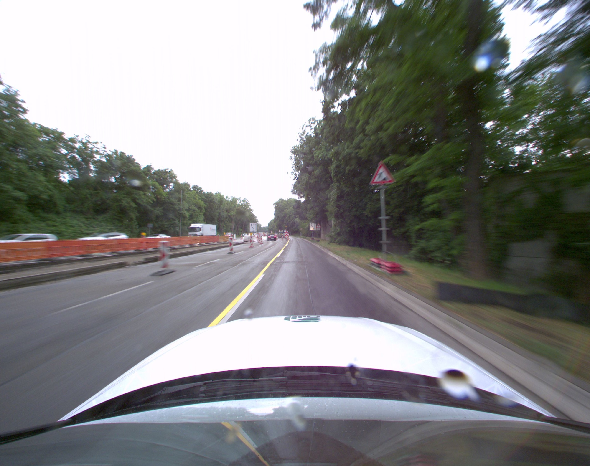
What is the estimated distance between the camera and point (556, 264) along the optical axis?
7.53m

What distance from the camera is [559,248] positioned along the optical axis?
24.2 feet

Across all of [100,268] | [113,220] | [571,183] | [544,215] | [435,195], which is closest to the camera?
[435,195]

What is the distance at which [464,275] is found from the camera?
7447 millimetres

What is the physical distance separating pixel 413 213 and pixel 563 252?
6.49m

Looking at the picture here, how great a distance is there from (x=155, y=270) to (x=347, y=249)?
12.1 meters

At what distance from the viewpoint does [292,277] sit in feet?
24.6

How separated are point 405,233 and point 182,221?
45226 mm

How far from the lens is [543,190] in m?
7.79

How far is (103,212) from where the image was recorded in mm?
37999

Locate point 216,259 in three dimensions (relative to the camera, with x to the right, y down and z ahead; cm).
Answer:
(-484, 160, 1288)

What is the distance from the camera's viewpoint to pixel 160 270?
8.94m

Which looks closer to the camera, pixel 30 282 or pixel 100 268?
pixel 30 282

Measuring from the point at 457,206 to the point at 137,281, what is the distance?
1137cm

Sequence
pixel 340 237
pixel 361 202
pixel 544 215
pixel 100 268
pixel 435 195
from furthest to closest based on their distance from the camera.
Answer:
pixel 340 237 > pixel 361 202 > pixel 100 268 > pixel 544 215 > pixel 435 195

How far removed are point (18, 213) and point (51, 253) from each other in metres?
14.5

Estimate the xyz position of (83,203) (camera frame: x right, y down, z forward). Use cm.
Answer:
(-2967, -376, 3032)

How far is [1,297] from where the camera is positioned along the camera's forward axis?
5.73 metres

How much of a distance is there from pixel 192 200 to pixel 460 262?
2398 inches

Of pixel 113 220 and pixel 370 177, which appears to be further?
pixel 113 220

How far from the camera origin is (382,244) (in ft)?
70.6

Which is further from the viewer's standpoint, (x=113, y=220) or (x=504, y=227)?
(x=113, y=220)

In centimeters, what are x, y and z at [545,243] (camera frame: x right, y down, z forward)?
(862, 40, 771)
